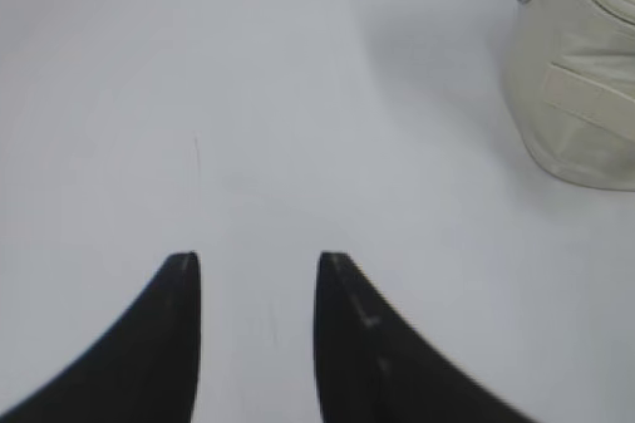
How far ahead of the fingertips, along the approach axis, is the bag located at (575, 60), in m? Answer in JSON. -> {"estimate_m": 0.295}
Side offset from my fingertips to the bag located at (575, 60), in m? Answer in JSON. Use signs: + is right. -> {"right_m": 0.211}
